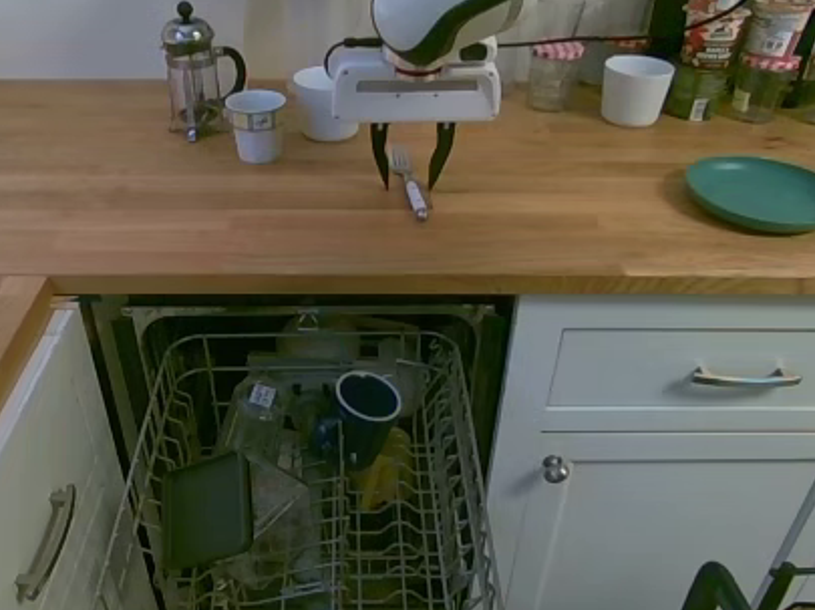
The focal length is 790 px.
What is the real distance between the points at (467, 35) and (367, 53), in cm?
18.7
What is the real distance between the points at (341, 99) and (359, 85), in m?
0.03
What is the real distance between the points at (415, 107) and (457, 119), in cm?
5.4
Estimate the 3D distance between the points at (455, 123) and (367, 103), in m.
0.11
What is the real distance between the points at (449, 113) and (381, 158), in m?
0.10
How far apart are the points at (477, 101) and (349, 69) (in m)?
0.16
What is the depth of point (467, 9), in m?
0.68
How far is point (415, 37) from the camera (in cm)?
72.8
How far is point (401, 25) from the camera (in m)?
0.73
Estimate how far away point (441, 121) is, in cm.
95.7
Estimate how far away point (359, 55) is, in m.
0.91
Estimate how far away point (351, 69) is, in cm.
90.4
